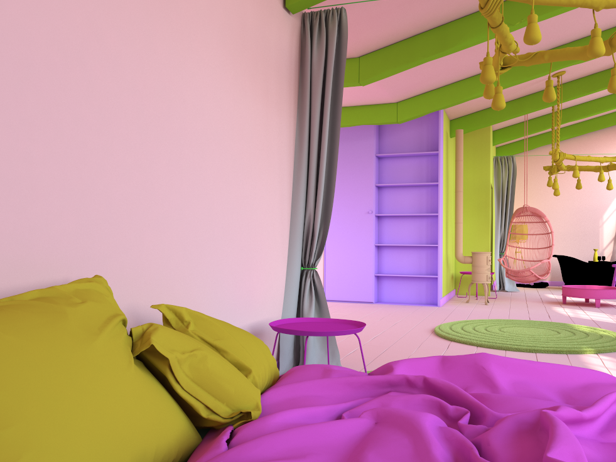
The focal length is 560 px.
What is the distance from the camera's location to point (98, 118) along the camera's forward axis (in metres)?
2.27

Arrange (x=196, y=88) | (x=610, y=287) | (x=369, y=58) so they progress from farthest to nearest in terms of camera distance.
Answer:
1. (x=610, y=287)
2. (x=369, y=58)
3. (x=196, y=88)

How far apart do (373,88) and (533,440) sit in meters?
6.10

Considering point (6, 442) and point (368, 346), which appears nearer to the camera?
point (6, 442)

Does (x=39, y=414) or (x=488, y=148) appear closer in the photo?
(x=39, y=414)

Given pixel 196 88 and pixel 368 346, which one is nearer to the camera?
pixel 196 88

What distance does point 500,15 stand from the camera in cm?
355

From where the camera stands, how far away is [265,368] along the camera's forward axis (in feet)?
7.90

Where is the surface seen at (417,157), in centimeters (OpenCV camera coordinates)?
(173, -116, 876)

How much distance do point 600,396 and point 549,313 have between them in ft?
19.8

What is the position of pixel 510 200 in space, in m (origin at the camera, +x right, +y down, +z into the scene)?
(4.17, -0.63, 11.44)

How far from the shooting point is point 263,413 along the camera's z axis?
1.93m

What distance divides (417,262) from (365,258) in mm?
807

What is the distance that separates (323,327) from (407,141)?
591 cm

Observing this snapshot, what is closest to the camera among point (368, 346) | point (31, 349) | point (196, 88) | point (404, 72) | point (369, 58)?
point (31, 349)

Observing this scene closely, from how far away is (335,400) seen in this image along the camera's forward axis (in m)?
2.03

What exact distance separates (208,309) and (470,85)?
573 cm

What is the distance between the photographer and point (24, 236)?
1.93 metres

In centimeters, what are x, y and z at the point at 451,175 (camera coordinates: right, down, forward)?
(251, -97, 978)

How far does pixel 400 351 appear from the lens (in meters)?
4.88

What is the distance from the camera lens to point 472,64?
7.03 m

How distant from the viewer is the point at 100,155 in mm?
2279

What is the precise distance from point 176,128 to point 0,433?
184cm
